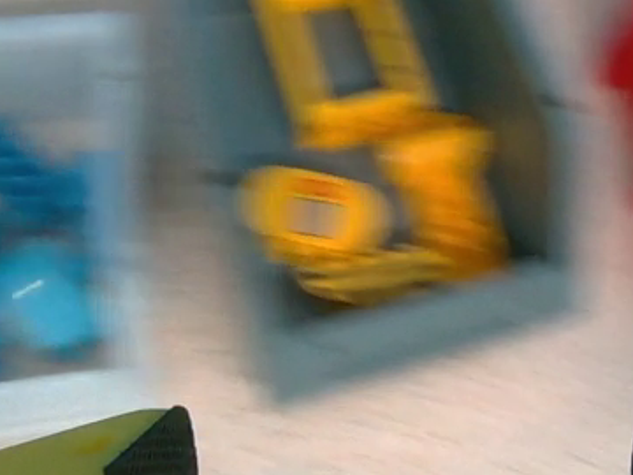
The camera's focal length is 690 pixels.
**Question:** How far off is the point at x=134, y=338 from the grey bin at pixel x=426, y=329, in centimeters? Number only.
**Answer:** 12.2

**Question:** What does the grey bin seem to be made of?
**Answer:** Probably plastic.

**Question:** Can you measure the point at x=611, y=417 to the point at x=618, y=449, in centimeters? Number only.
**Answer:** 1.6

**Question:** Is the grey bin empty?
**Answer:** No, there are yellow objects in it.

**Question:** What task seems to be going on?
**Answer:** The robot seems to be sorting objects into bins by colour.

